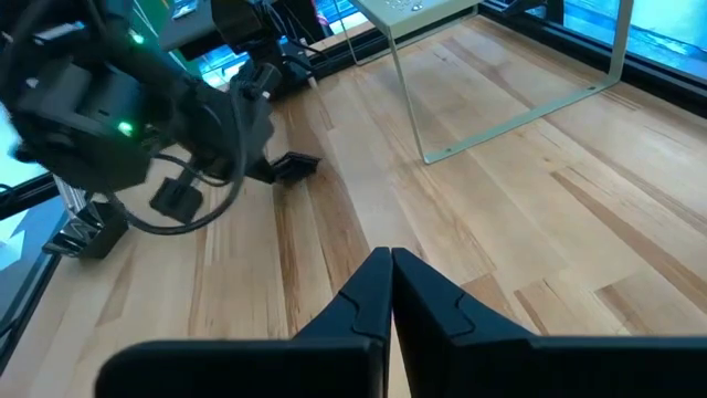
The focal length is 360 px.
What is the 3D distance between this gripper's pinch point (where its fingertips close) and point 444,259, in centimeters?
20.2

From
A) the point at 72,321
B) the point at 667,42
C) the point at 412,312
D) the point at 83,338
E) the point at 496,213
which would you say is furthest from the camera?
the point at 667,42

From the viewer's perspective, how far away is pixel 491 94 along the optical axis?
1.443 feet

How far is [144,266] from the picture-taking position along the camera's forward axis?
1.367 feet

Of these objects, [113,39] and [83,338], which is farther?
[83,338]

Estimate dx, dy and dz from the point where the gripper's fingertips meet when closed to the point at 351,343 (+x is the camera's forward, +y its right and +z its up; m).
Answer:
(-0.074, -0.011, 0.004)

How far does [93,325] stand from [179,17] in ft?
3.33

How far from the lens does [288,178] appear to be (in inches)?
17.63

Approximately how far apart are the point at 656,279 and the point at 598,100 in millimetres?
215

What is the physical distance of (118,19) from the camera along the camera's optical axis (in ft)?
0.77

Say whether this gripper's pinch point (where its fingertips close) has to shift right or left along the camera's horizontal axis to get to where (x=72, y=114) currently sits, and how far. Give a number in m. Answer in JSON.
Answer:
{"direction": "left", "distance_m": 0.187}

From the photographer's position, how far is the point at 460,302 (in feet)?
0.23

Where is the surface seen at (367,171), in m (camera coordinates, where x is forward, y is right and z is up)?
(0.411, 0.008, 0.030)

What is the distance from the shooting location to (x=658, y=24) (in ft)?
6.20

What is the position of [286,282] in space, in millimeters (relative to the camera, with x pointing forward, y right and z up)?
(335, -69, -78)

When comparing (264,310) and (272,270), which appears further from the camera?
(272,270)

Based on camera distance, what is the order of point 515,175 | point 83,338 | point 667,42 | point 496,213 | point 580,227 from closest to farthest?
1. point 580,227
2. point 496,213
3. point 515,175
4. point 83,338
5. point 667,42

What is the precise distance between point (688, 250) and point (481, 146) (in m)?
0.19

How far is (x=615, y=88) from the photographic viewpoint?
0.38m

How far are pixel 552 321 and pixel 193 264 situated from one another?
0.35 meters

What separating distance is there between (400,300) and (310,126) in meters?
0.46

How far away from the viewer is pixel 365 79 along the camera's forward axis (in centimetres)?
57.5

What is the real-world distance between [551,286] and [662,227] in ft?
0.31

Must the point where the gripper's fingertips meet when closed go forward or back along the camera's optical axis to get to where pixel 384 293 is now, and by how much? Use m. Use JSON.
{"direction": "back", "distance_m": 0.035}

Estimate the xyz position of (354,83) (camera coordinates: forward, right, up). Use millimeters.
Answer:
(578, -10, 185)

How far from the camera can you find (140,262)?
426 mm

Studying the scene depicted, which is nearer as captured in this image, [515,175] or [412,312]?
[412,312]
